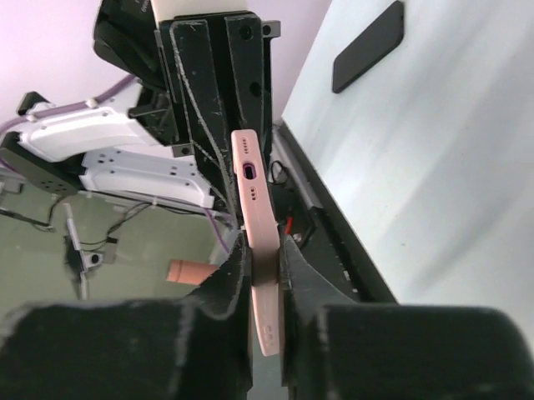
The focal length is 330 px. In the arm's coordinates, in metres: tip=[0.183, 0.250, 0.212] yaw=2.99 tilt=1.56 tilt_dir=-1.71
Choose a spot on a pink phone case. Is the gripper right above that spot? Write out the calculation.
Pink phone case: at (260, 222)
Spot straight below the gripper: (529, 305)
Gap right in the image ≈ 0.021 m (as if seen from straight overhead; perspective puts the point's pixel left of the landing spot)
Gap up in the image ≈ -0.008 m (as if seen from straight overhead; perspective puts the point's pixel above the landing spot)
Image right, in the arm's axes = (cos(yaw), sin(yaw)) = (cos(2.99), sin(2.99)) = (-0.989, 0.151)
Image up, in the arm's axes = (-sin(yaw), cos(yaw)) = (-0.151, -0.989)
Move = gap right * image right + gap up * image up = 0.021 * (-0.989, 0.151) + (-0.008) * (-0.151, -0.989) = (-0.020, 0.011) m
New position = tip + move = (0.183, 0.250) + (-0.020, 0.011) = (0.163, 0.261) m
Distance to move = sqrt((-0.020)^2 + 0.011^2) = 0.023 m
Lined up (within 0.02 m)? 0.023 >= 0.02, so no
